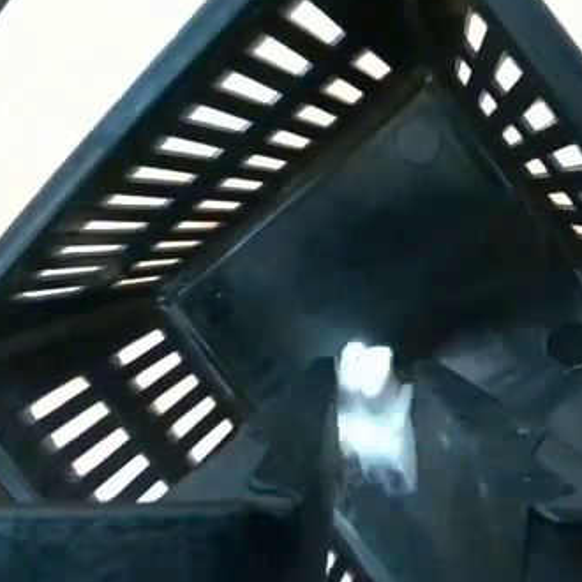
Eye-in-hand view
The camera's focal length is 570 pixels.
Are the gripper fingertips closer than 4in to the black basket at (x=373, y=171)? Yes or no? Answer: yes
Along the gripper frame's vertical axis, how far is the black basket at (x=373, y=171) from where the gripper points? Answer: 1.4in up
